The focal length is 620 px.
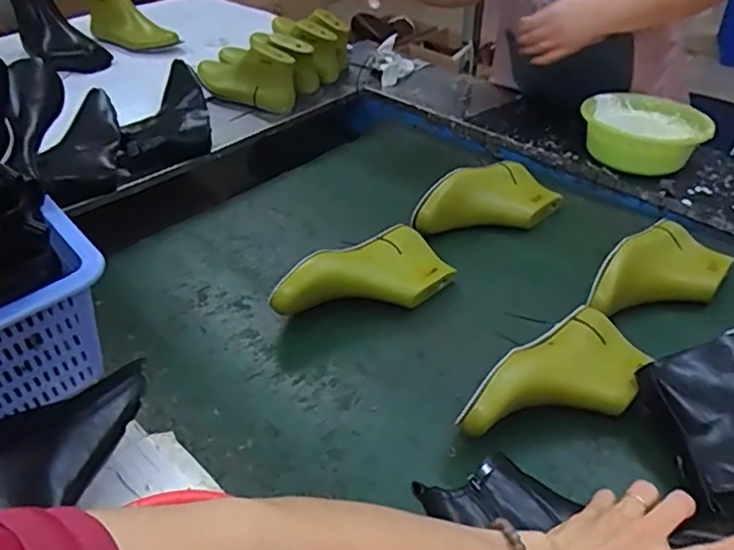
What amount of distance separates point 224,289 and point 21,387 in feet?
0.979

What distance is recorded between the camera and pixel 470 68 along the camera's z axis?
1.386m

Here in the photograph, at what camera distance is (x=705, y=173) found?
98.1cm

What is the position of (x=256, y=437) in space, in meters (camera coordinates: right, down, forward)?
(-0.113, 0.166, 0.627)

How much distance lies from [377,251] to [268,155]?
0.442m

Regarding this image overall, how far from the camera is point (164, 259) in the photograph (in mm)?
876

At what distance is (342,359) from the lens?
0.709 m

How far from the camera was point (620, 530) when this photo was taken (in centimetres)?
45.1

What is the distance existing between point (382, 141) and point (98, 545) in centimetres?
98.7

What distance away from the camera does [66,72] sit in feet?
4.054

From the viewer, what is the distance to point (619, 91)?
1.051 metres

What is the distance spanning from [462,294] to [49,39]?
107.6 centimetres

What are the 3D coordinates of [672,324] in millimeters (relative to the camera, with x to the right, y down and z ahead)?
(372, 60, 756)

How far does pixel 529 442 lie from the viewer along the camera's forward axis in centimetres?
60.7

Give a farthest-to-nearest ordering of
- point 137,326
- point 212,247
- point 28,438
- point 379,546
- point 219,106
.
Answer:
point 219,106 → point 212,247 → point 137,326 → point 28,438 → point 379,546

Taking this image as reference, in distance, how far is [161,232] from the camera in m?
0.939

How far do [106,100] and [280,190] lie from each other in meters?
0.323

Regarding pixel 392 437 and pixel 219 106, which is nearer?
pixel 392 437

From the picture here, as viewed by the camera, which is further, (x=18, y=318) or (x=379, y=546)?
(x=18, y=318)

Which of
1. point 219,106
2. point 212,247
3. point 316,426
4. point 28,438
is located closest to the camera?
point 28,438

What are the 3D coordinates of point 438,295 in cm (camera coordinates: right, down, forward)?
(9.3, 2.7, 79.9)

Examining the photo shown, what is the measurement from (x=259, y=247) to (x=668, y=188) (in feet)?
2.035

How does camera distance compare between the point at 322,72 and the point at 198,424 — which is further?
the point at 322,72
